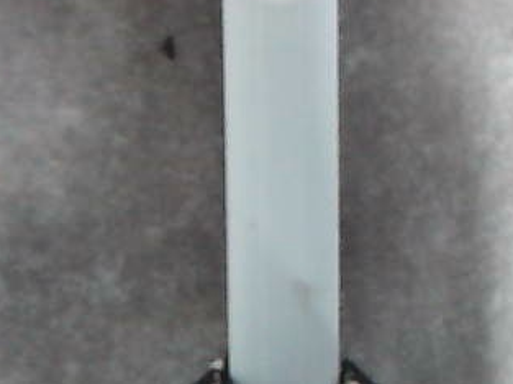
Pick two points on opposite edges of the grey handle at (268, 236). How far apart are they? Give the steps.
Physical size ≈ 1.7 cm
Opposite edges: (226, 237), (337, 235)
Size in pixels = √((337 − 226)² + (237 − 235)²) = 111 px
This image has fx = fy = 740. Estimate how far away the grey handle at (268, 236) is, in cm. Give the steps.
Depth = focal length × physical size ÷ size in pixels = 740 × 1.7 ÷ 111 = 11.3 cm
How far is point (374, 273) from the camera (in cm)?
13.8
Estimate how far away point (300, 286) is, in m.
0.115
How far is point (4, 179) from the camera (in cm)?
13.0
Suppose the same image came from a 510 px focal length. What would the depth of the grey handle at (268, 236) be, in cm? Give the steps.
Depth = focal length × physical size ÷ size in pixels = 510 × 1.7 ÷ 111 = 7.8 cm
